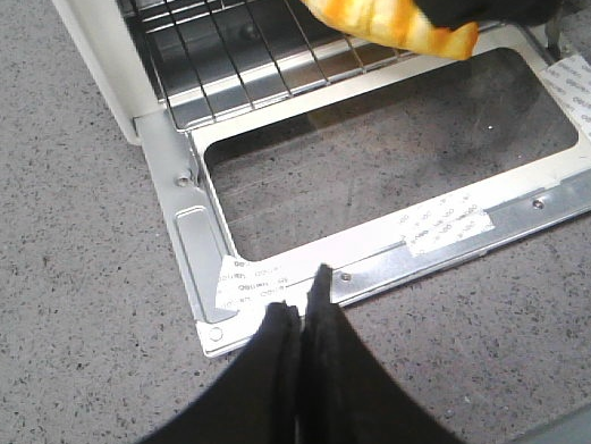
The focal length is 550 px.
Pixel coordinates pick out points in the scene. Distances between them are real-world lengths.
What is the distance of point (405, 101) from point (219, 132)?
141mm

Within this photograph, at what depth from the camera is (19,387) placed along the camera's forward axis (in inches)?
12.57

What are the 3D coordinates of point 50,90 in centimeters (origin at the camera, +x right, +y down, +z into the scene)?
(-18.6, -10.0, 43.1)

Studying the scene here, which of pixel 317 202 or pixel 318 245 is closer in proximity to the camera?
pixel 318 245

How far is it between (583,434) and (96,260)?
295 millimetres

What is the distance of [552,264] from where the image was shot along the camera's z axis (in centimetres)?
33.3

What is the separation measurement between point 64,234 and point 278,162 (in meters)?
0.147

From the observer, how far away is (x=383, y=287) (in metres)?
0.300

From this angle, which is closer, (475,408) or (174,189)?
(475,408)

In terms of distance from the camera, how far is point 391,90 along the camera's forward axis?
0.407 metres

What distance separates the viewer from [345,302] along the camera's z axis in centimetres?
30.1

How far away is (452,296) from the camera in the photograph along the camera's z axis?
0.327 metres

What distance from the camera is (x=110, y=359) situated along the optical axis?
1.062ft

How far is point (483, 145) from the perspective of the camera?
0.377 meters

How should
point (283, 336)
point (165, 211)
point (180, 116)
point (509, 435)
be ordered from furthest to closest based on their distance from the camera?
1. point (180, 116)
2. point (165, 211)
3. point (509, 435)
4. point (283, 336)

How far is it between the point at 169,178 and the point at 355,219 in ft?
0.390

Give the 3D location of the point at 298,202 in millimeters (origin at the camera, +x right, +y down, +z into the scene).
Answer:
(2, -13, 366)

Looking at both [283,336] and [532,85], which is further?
[532,85]

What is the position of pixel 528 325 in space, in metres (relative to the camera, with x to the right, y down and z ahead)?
(0.132, 0.059, 0.316)

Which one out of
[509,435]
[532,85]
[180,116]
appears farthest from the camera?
[532,85]

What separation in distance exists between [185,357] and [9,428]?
0.099m

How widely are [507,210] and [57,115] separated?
32.2cm

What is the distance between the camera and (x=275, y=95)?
0.360 m
